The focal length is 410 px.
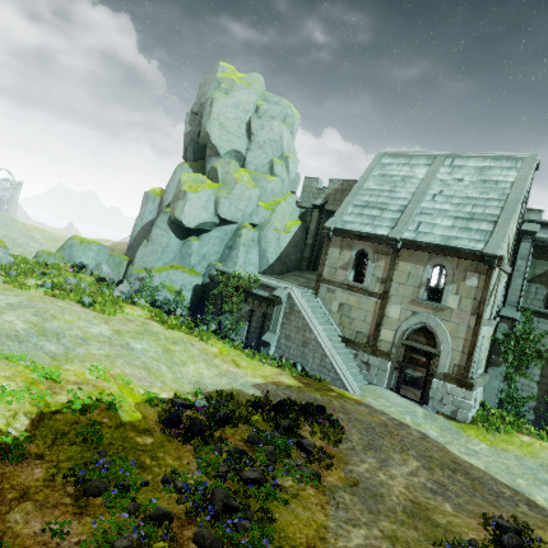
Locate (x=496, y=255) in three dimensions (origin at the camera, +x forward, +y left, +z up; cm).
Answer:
(1847, -947, 89)

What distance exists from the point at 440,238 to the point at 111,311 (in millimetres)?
15773

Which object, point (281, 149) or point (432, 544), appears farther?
point (281, 149)

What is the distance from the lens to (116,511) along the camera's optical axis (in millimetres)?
7842

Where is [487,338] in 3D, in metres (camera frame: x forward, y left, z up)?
(21.61, -10.47, -3.08)

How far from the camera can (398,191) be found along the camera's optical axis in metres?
23.8

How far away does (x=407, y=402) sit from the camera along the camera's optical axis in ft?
66.6

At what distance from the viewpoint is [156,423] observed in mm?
11320

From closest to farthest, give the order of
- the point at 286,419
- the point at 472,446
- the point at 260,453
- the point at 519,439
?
the point at 260,453
the point at 286,419
the point at 472,446
the point at 519,439

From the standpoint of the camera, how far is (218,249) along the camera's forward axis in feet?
91.5

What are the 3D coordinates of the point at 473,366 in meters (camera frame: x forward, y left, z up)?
(20.02, -9.03, -4.13)

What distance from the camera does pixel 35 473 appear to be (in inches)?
316

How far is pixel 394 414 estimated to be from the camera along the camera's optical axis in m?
18.1

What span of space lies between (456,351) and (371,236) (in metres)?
6.78

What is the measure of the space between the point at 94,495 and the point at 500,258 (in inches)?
703

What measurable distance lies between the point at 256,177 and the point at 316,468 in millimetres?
21801

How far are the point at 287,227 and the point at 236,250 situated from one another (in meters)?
4.24

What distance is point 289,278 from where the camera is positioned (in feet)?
89.1

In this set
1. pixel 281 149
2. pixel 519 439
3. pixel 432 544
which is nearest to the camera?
pixel 432 544

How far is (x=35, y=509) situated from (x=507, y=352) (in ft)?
71.3

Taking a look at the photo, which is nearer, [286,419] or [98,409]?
[98,409]

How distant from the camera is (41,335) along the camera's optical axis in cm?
1322

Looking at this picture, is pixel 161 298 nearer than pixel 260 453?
No
